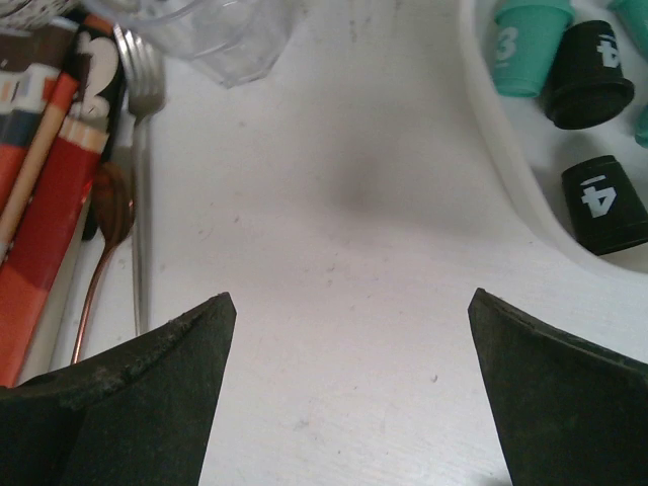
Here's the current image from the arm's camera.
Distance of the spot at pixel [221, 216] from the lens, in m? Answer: ~0.250m
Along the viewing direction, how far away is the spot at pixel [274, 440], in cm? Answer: ~24.2cm
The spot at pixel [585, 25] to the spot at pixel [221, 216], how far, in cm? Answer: ~21.7cm
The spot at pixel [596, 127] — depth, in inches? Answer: ~8.1in
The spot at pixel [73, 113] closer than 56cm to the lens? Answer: Yes
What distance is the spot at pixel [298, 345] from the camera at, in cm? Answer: ~24.0cm
